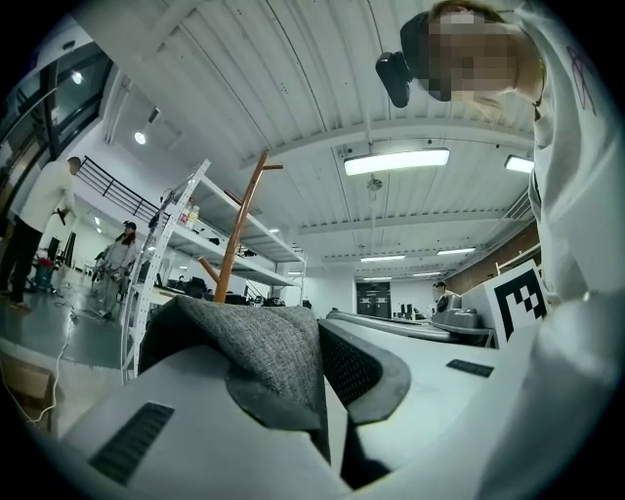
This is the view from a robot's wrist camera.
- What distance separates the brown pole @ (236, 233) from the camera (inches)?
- 15.6 inches
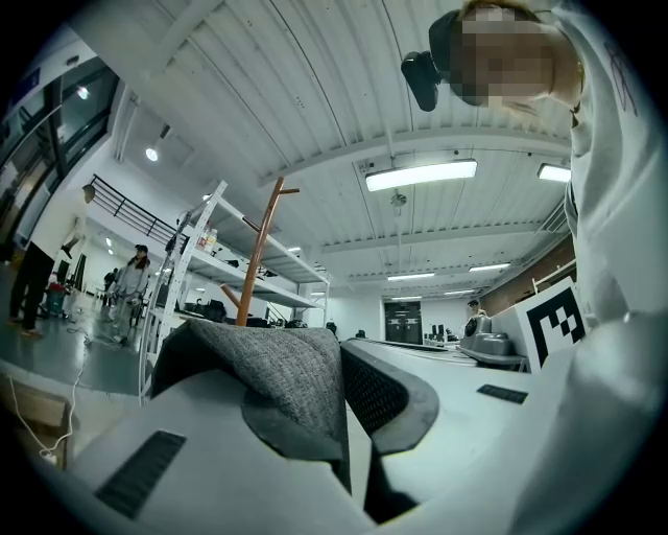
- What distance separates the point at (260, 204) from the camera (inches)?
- 79.6 inches
